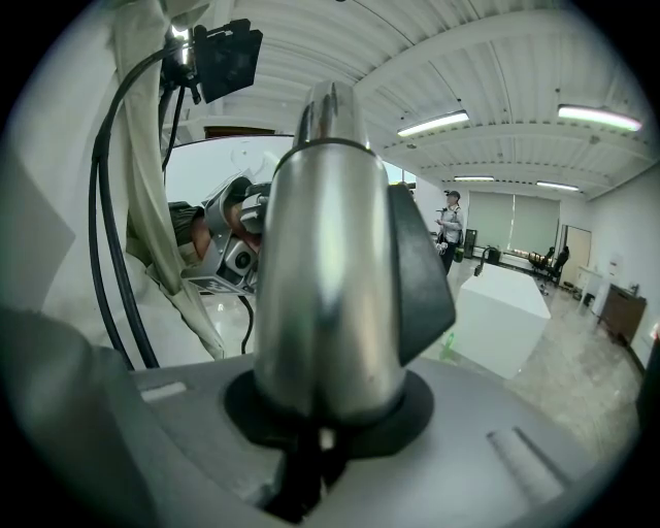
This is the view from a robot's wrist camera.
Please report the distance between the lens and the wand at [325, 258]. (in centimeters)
around 6.0 cm
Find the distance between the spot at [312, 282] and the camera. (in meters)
around 0.060 m
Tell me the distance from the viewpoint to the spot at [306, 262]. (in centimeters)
around 6.1 cm
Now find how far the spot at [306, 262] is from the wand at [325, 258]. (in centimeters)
around 0.8 cm
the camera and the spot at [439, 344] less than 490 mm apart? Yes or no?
no
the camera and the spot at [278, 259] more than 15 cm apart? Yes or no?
no
